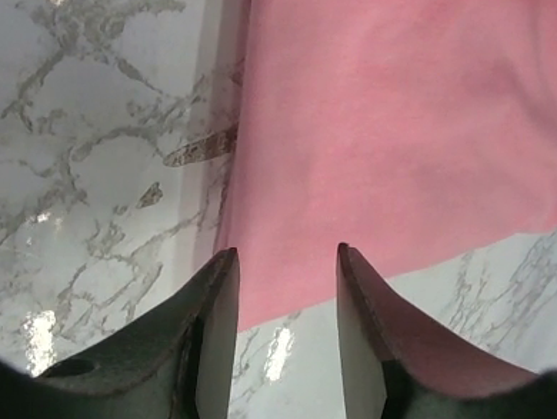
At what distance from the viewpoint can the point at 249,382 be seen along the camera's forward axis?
0.763 feet

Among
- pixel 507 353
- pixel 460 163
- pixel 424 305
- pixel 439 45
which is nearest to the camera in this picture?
pixel 439 45

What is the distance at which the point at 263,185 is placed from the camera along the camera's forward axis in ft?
0.535

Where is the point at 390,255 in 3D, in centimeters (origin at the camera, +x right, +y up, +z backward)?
(4.3, -1.7, -21.3)

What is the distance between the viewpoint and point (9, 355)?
0.155m

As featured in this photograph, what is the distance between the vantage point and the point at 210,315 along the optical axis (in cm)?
9.9

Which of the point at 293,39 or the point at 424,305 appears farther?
the point at 424,305

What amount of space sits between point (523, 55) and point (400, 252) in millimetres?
87

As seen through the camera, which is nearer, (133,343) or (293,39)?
(133,343)

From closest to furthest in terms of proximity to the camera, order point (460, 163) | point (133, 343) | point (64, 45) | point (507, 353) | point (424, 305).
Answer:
point (133, 343)
point (64, 45)
point (460, 163)
point (424, 305)
point (507, 353)

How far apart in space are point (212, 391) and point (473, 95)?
14.6 cm

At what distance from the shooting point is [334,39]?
15.3cm

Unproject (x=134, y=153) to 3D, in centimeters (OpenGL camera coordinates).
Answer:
(-3.7, 1.5, -14.6)

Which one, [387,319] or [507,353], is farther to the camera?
[507,353]

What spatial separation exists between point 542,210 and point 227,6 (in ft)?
0.636

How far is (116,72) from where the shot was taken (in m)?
0.132

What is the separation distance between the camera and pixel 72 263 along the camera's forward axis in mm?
152

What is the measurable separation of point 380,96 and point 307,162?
0.031 meters

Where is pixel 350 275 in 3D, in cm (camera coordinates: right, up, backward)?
(1.6, -1.4, -12.3)

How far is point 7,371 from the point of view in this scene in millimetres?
37

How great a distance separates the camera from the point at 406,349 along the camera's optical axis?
0.273 feet

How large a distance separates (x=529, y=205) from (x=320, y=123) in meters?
0.139

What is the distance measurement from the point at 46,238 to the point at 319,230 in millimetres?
84
